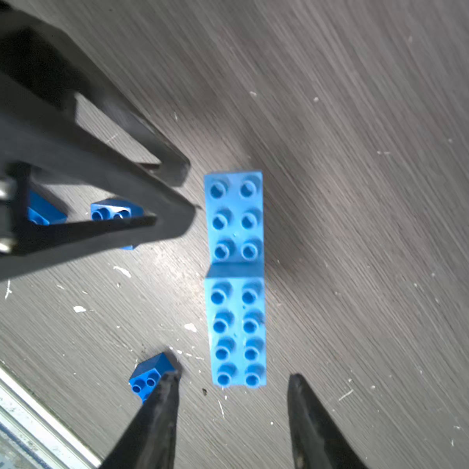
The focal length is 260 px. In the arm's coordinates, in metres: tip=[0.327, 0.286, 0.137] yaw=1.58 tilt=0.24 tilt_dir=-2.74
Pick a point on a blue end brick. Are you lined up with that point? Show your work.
Blue end brick: at (235, 279)
Where the gripper would land: (254, 321)
Error right in the image ≈ -0.010 m
Error up in the image ≈ 0.020 m
Image right, in the arm's axes = (cos(yaw), sin(yaw)) = (cos(1.58), sin(1.58)) = (-0.009, 1.000)
Image up, in the arm's axes = (-sin(yaw), cos(yaw)) = (-1.000, -0.009)
Move = error right * image right + error up * image up = -0.010 * (-0.009, 1.000) + 0.020 * (-1.000, -0.009) = (-0.020, -0.010) m
Goal = tip + move = (0.327, 0.286) + (-0.020, -0.010) = (0.307, 0.276) m
Distance to move = sqrt((-0.020)^2 + (-0.010)^2) = 0.022 m
Lined up (within 0.02 m)? 0.022 >= 0.02, so no
